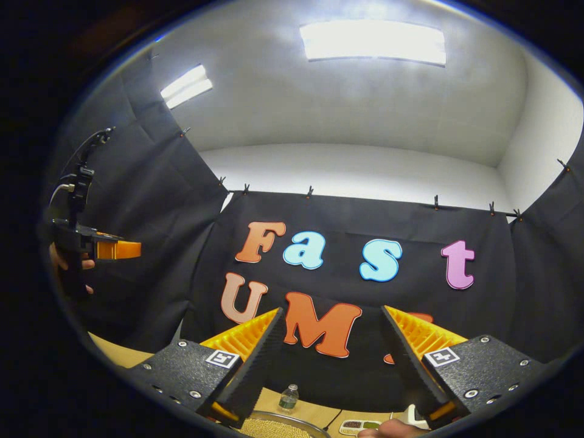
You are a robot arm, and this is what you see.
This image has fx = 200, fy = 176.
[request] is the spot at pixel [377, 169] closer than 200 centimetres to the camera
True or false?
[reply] True.
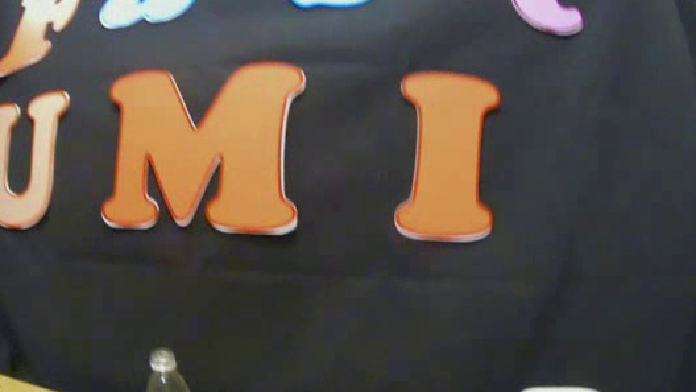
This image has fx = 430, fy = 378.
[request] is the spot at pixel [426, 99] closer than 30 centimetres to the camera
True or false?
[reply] False.
